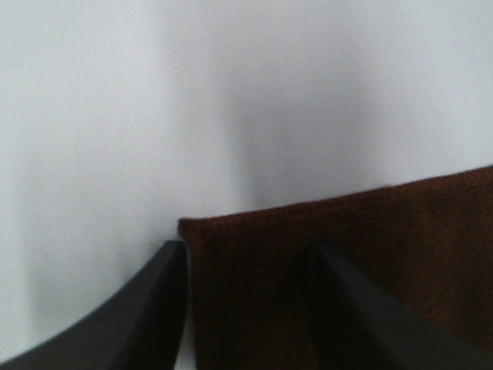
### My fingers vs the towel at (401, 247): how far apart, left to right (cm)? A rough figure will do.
5 cm right

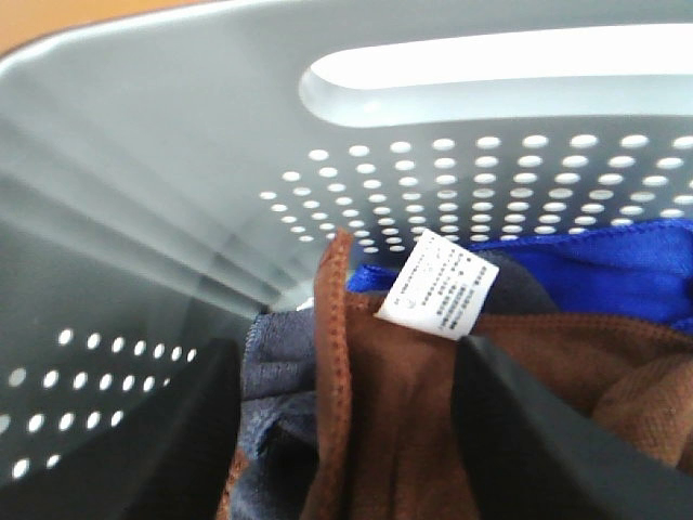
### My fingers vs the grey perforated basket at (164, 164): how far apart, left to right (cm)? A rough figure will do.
4 cm left

